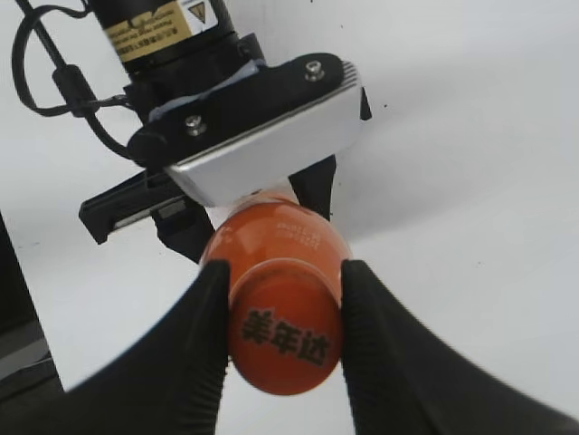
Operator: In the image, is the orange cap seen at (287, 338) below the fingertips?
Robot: yes
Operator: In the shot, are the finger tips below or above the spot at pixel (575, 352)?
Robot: above
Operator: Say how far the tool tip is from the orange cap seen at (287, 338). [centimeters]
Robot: 1.1
